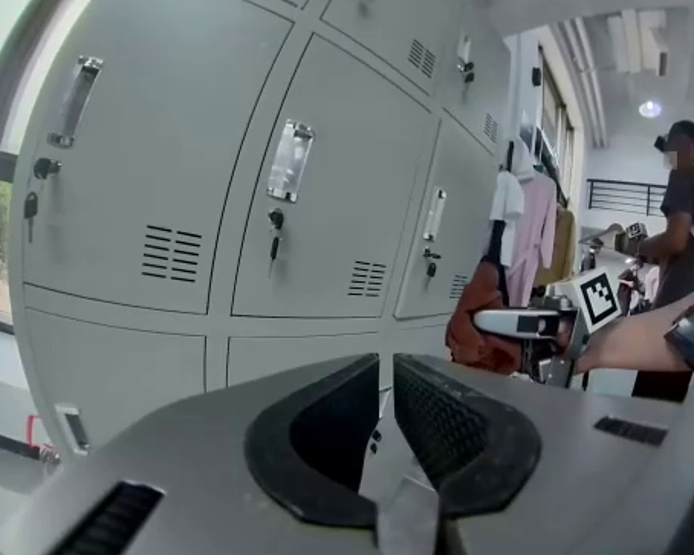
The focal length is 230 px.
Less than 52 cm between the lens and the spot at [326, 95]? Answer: Yes
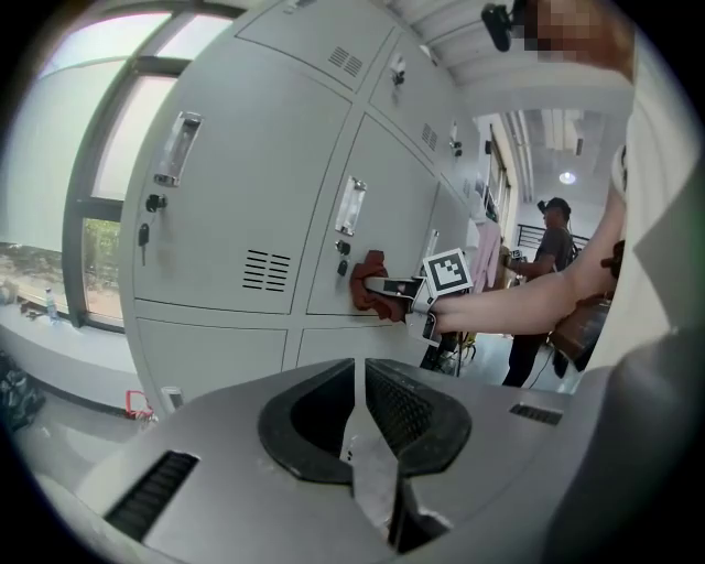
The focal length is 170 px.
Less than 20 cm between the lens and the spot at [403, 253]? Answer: No
